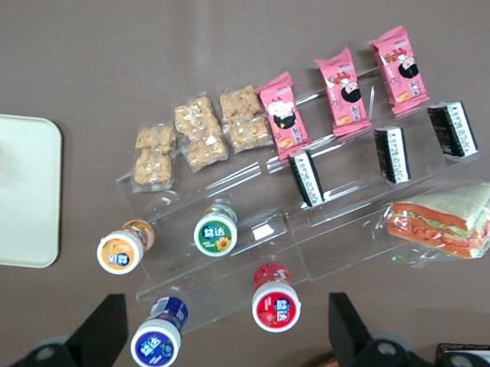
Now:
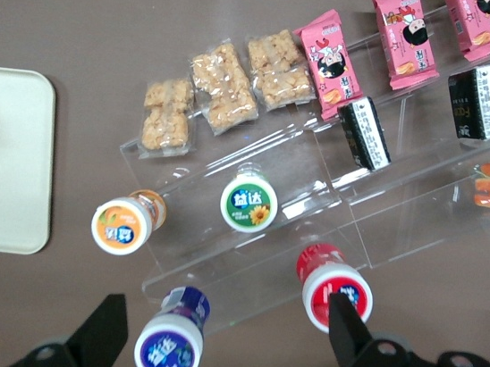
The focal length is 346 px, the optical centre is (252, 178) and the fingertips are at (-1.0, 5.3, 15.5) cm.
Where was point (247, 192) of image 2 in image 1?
[214, 227]
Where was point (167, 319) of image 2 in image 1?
[154, 322]
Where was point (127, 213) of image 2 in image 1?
[124, 244]
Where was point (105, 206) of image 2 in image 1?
[107, 238]
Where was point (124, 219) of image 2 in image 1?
[122, 247]
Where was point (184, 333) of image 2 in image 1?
[167, 333]
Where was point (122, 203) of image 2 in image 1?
[120, 235]
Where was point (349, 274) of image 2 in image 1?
[283, 290]
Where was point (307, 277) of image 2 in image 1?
[255, 291]
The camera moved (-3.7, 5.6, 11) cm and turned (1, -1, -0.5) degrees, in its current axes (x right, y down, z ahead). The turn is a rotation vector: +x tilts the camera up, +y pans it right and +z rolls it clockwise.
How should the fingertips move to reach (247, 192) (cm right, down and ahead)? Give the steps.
Match in image 1: (214, 227)
Lens distortion: small
Without the rotation = (214, 227) rotated by (-1, 1, 0.5) degrees = (220, 233)
Disparity in y = 233 − 192 = 41 px
Pixels from centre = 233 − 178 = 55 px
Depth = (focal length × move down − pixels from centre × move ahead) ÷ disparity = (346 × 5.6 − 55 × 11) ÷ 41 = (1937.6 − 605) ÷ 41 = 1332.6 ÷ 41 = 32.5 cm
Right of the camera = (x − centre x) × depth ÷ focal length = (247 − 252) × 32.5 ÷ 346 = -0.5 cm
Down from the camera = (y − centre y) × depth ÷ focal length = (192 − 178) × 32.5 ÷ 346 = 1.3 cm
Offset = (right, down, depth) − fingertips = (-0.5, 1.3, 32.5) − (-1.0, 5.3, 15.5) = (0.5, -4.0, 17.0) cm
Would closing now pinch that exact spot? no
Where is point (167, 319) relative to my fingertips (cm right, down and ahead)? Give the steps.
Match in image 1: (154, 322)
Lens distortion: small
Without the rotation = (154, 322) rotated by (-1, 1, 0.5) degrees = (159, 328)
Disparity in y = 328 − 319 = 9 px, too small to triangulate
Depth by eye ≈ 28.9 cm
Right of the camera = (x − centre x) × depth ÷ focal length = (167 − 252) × 28.9 ÷ 346 = -7.1 cm
Down from the camera = (y − centre y) × depth ÷ focal length = (319 − 178) × 28.9 ÷ 346 = 11.8 cm
Offset = (right, down, depth) − fingertips = (-7.1, 11.8, 28.9) − (-1.0, 5.3, 15.5) = (-6.1, 6.5, 13.4) cm
Would closing now pinch that exact spot? no
